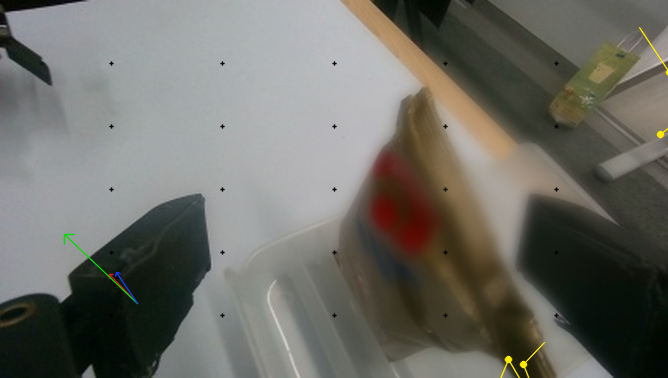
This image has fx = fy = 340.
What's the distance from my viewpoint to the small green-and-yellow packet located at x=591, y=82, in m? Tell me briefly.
I'd say 1.3 m.
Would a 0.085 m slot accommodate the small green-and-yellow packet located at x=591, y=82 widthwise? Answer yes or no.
No
